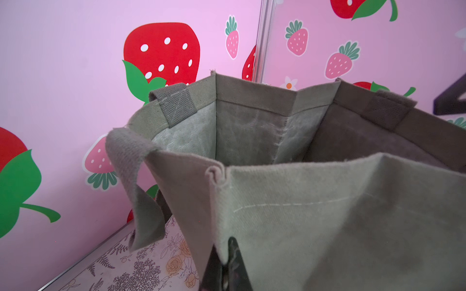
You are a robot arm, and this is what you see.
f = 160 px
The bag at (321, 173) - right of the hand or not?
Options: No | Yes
Yes
